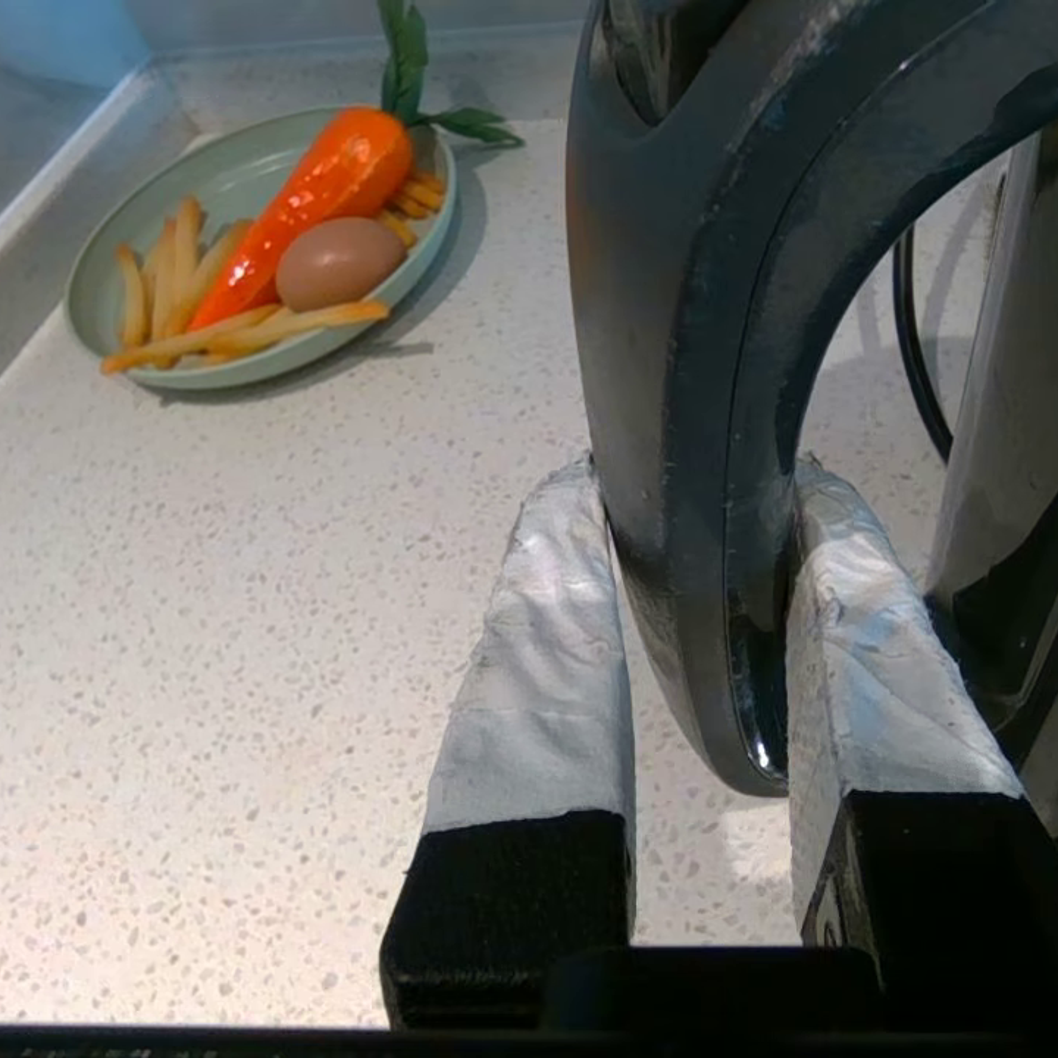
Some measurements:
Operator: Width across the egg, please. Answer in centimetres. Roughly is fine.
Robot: 4 cm
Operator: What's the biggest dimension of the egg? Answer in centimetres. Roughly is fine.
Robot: 6 cm
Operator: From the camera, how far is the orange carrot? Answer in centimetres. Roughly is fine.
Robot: 45 cm
